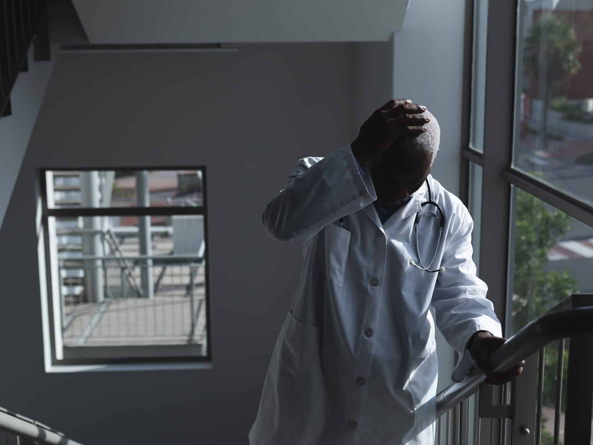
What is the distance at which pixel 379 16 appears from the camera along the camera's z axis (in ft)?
9.97

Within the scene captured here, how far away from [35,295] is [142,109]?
5.18ft

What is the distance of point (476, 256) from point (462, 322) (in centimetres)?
166

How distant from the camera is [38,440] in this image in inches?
91.5

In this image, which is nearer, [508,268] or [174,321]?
[508,268]

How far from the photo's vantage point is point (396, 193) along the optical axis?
1.47 meters

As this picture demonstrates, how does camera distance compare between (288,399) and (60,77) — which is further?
(60,77)

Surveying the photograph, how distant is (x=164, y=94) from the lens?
4.65 metres

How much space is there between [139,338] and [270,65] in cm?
241

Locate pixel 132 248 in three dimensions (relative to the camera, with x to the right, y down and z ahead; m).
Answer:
(-1.29, 0.21, 5.24)

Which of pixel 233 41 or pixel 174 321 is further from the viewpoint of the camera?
pixel 174 321

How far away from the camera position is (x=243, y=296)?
15.9ft

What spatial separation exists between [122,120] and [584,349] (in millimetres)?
4193

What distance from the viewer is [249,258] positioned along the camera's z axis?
4.80m

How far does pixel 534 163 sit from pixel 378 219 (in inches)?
42.0

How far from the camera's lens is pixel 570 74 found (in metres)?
1.99

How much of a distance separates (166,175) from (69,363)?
162 centimetres

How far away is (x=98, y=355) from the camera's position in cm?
525

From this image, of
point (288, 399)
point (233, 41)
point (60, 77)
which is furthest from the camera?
point (60, 77)

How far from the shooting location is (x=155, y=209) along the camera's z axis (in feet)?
16.7

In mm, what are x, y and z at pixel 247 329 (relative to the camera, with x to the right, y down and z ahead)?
(-361, 795, 4906)

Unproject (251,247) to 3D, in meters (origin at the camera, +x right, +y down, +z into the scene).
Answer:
(-0.33, 0.18, 4.79)

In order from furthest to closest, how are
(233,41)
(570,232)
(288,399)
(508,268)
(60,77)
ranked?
1. (60,77)
2. (233,41)
3. (508,268)
4. (570,232)
5. (288,399)
